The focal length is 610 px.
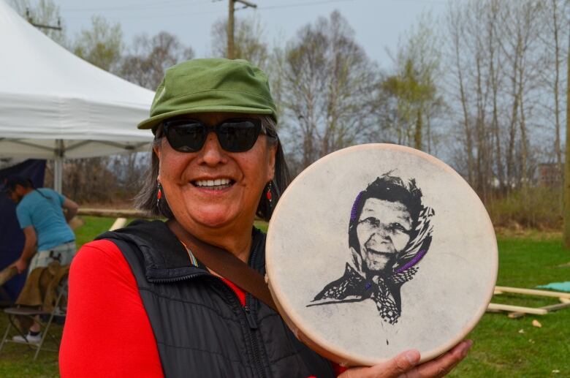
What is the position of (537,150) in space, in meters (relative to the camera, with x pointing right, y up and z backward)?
(7.97, 1.22, -19.20)

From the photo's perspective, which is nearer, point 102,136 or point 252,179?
point 252,179

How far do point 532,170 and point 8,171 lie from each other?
1628 centimetres

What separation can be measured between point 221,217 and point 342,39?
2960 cm

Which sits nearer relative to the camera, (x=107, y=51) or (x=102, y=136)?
(x=102, y=136)

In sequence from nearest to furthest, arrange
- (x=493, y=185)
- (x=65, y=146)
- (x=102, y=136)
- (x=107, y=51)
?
(x=102, y=136) < (x=65, y=146) < (x=493, y=185) < (x=107, y=51)

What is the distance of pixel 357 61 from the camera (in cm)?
2848

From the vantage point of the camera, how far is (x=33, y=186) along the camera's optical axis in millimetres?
5957

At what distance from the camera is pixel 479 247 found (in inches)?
50.1

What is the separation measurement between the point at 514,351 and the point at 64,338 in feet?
16.1

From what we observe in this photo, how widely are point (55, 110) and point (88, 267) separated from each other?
12.2 ft

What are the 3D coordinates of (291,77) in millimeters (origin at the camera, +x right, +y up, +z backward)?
(315, 5043, -27625)

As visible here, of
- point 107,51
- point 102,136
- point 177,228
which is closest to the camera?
point 177,228

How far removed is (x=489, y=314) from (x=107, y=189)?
76.7 feet

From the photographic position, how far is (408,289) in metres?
1.23

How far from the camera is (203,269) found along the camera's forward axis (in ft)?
4.39

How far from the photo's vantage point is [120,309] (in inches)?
46.6

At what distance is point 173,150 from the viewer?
4.71ft

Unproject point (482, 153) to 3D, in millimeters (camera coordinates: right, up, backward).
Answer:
(7015, 1271, -21594)

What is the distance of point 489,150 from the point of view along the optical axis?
21.4 m

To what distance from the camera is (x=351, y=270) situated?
122cm

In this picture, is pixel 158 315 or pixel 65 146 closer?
pixel 158 315

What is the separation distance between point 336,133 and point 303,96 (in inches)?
93.3
